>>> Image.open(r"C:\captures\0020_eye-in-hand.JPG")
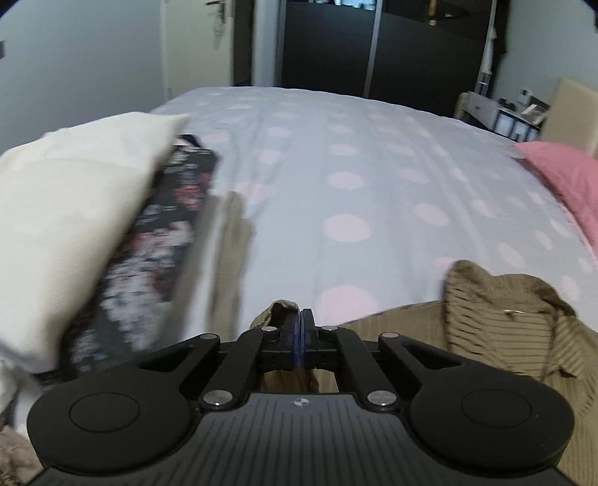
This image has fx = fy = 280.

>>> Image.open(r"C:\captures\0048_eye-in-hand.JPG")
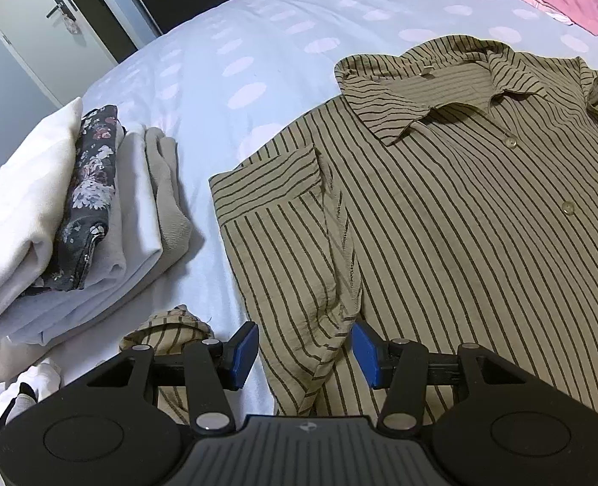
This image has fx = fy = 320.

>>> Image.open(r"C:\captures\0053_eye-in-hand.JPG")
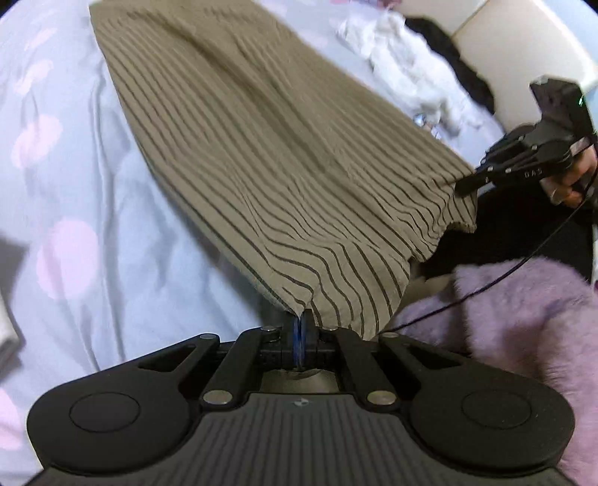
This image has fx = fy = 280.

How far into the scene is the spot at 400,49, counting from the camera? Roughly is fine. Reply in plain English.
The spot at 400,49 sits about 45cm away.
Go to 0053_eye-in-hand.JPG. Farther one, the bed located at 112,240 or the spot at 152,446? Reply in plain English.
The bed located at 112,240 sits farther back.
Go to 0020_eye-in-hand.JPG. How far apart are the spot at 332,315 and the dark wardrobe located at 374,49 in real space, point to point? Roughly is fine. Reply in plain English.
It comes to 172cm.
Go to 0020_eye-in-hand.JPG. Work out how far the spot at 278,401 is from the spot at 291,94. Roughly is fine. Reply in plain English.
Estimated: 105cm.
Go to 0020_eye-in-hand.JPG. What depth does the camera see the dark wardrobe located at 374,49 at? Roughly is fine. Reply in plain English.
It's 136cm away.
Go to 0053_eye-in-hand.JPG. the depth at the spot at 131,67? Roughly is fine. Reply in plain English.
Approximately 23cm.
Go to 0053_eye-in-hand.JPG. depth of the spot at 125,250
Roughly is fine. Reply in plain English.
About 20cm.
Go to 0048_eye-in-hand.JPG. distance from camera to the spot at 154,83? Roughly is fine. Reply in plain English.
Looks like 66cm.
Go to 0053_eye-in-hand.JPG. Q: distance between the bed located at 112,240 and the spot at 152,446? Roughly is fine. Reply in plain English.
Roughly 21cm in a straight line.
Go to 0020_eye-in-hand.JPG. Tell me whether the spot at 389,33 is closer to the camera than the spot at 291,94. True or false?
false
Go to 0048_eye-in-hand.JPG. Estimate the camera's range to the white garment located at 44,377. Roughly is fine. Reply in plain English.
Maybe 29cm.
